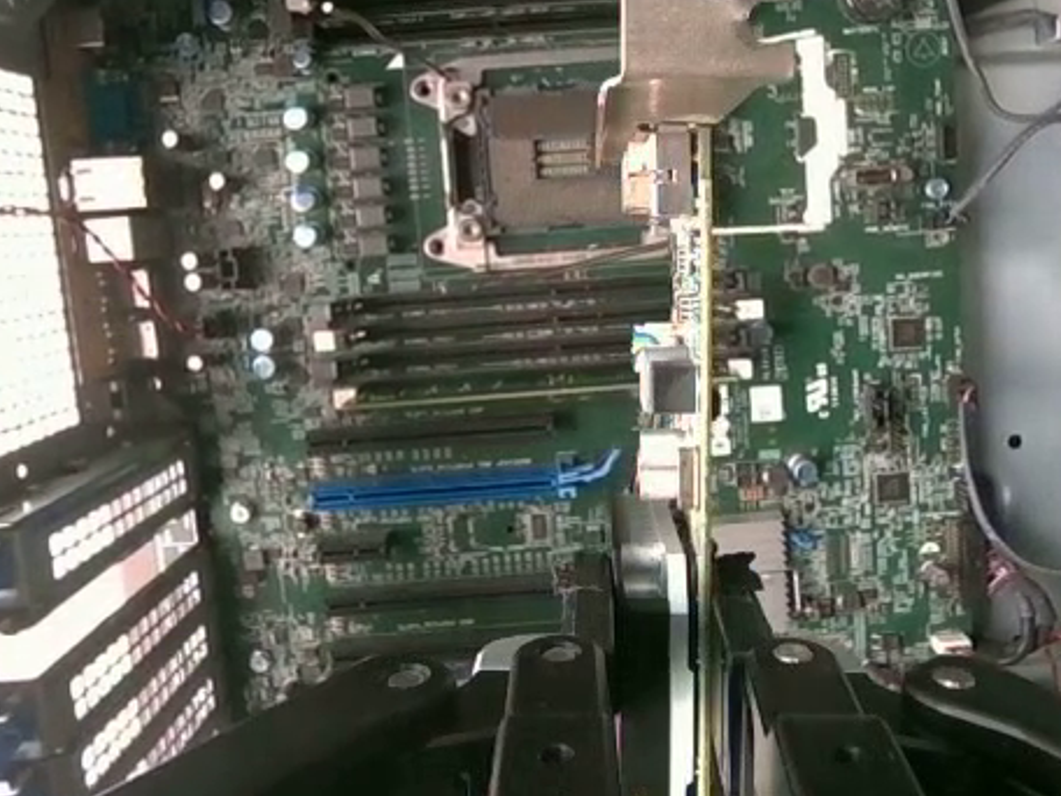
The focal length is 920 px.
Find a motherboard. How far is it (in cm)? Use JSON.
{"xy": [468, 322], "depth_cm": 33.2}
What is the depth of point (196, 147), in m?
0.326
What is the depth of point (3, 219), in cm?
26.7
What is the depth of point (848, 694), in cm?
9.8
